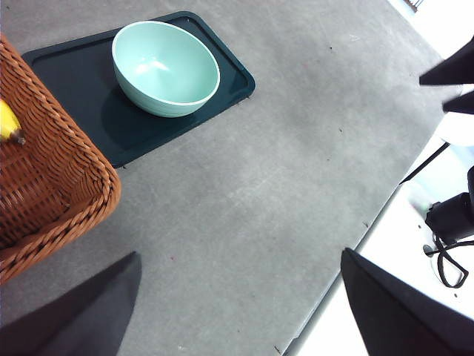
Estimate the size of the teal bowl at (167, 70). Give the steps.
Actual size ≈ 12.3 cm
Opposite edges: (123, 27), (201, 106)
Size in pixels = sqrt((201 - 123)^2 + (106 - 27)^2) = 111 px
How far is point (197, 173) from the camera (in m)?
0.398
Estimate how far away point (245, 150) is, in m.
0.444
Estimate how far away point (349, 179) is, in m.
0.501
